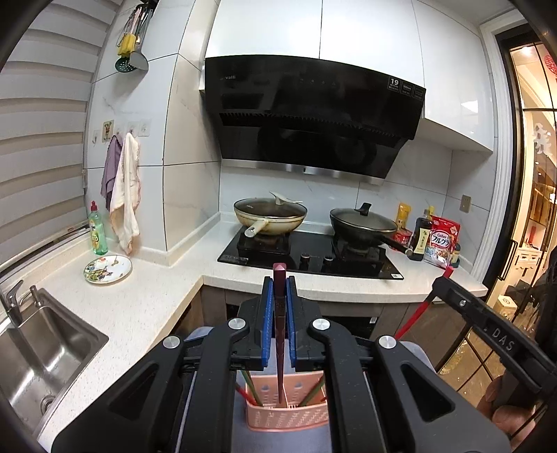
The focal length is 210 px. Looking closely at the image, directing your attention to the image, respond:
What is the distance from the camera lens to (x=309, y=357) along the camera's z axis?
0.063m

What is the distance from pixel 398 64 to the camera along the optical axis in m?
0.577

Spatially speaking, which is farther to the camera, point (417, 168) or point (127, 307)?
point (417, 168)

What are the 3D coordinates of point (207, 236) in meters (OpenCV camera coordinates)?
(-0.347, 0.052, 0.992)

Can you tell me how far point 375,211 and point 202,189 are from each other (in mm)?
957

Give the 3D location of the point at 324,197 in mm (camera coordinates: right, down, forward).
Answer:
(253, -160, 1174)

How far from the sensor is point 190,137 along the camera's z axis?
2.416ft

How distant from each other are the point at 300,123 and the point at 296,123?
16 mm

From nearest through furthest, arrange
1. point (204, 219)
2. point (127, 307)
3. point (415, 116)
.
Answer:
point (127, 307)
point (415, 116)
point (204, 219)

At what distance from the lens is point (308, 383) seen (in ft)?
0.963

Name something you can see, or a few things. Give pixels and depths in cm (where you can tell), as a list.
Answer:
- soap bottle (97,230): 63.8 cm
- steel sink (42,352)
- pink slotted basket (289,420)
- plate (108,268): 57.8 cm
- cereal bag (442,244): 87.3 cm
- dark maroon chopstick (279,348)

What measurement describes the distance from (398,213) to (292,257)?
2.422 feet

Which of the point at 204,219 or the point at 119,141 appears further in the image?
the point at 204,219

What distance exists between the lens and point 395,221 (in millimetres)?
1172

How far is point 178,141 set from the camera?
65.9 centimetres

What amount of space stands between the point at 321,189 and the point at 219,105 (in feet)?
2.265

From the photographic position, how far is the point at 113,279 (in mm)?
533

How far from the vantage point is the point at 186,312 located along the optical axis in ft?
1.880
